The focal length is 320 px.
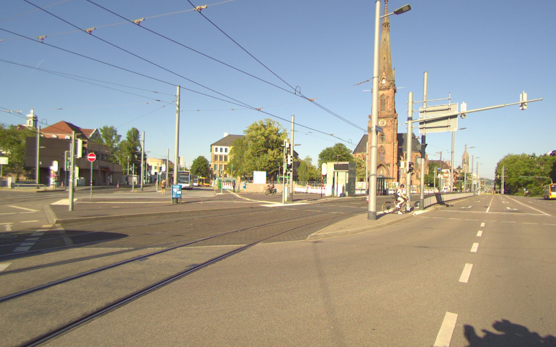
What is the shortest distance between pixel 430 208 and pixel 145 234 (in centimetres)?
1811

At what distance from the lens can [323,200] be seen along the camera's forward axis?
28.4 m

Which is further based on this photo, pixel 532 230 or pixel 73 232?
pixel 532 230

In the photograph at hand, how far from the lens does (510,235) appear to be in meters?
9.62

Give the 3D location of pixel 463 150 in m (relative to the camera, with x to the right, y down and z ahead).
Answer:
(31.99, -3.71, 55.16)

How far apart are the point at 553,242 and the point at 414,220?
15.9 ft

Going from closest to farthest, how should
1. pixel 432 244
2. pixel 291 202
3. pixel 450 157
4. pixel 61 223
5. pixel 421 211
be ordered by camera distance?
1. pixel 432 244
2. pixel 61 223
3. pixel 421 211
4. pixel 291 202
5. pixel 450 157

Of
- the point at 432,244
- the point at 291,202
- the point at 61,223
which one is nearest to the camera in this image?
the point at 432,244

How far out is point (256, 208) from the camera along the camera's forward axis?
727 inches

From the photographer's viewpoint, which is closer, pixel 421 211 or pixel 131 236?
pixel 131 236

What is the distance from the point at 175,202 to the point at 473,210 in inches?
737

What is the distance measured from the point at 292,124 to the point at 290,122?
0.28 m

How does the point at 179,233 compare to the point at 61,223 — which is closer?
the point at 179,233

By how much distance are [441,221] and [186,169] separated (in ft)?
150

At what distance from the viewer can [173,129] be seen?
2130 cm

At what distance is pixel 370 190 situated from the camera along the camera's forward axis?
1349cm

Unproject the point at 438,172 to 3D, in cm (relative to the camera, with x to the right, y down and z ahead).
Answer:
(1506, -5, 3000)

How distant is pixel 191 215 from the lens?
13.9 meters

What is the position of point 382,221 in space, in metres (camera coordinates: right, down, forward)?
(4.02, 1.77, 12.20)

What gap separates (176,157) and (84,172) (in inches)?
1800

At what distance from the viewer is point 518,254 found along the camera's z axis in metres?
6.94

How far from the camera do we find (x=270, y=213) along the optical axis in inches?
590

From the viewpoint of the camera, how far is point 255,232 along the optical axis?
31.6 ft
